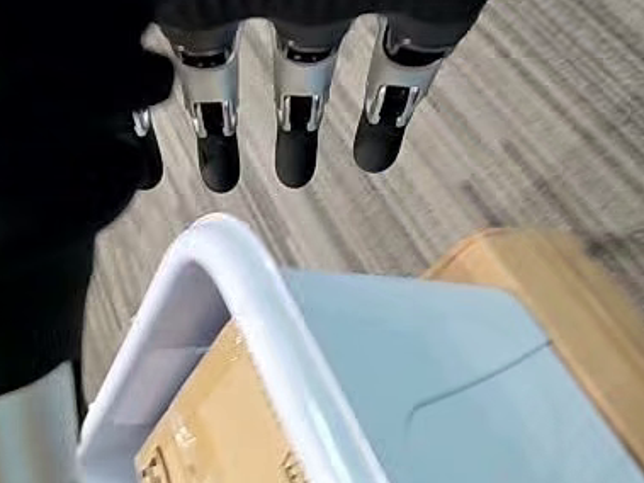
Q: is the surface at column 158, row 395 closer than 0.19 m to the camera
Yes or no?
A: no
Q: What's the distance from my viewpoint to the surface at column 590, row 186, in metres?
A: 0.513 m
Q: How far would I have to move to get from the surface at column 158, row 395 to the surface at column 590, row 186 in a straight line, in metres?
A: 0.419 m
